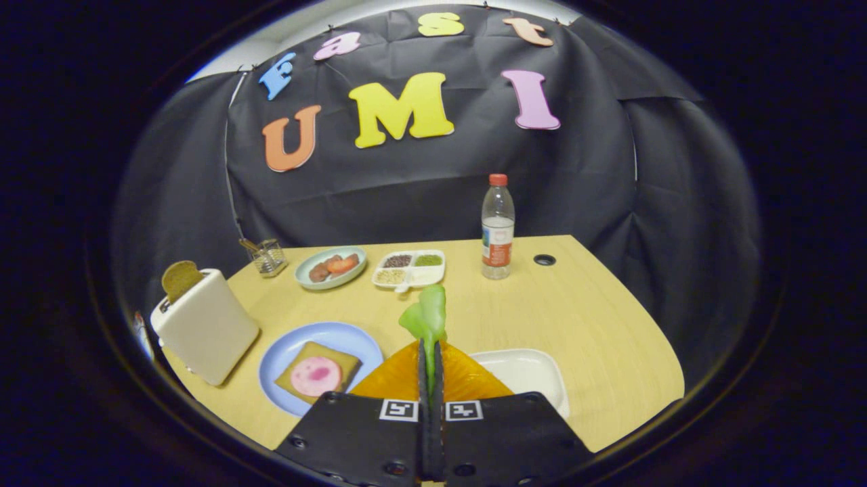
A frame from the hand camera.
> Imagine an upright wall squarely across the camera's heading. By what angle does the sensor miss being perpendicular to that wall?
67 degrees
